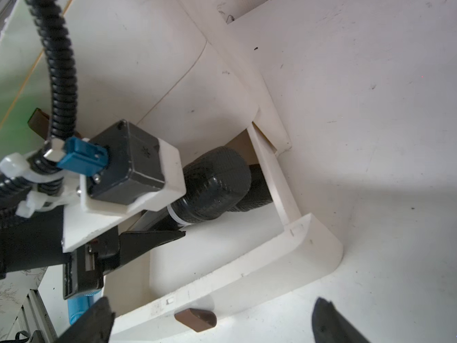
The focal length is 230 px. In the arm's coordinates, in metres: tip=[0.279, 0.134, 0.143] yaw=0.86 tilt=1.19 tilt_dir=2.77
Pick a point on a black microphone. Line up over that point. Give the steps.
Black microphone: pixel (216, 185)
Going straight down, the gripper lands at: (321, 331)
Error right in the image: about -0.017 m
Error up in the image: about 0.079 m
Image right, in the arm's axes = (cos(yaw), sin(yaw)) = (cos(0.86), sin(0.86)) = (0.652, 0.758)
Image up, in the arm's axes = (-sin(yaw), cos(yaw)) = (-0.758, 0.652)
Move = error right * image right + error up * image up = -0.017 * (0.652, 0.758) + 0.079 * (-0.758, 0.652) = (-0.071, 0.039) m
Target = tip + move = (0.279, 0.134) + (-0.071, 0.039) = (0.208, 0.173) m
Length of the move = sqrt((-0.071)^2 + 0.039^2) = 0.081 m
Already lined up (within 0.02 m)? 0.081 >= 0.02, so no
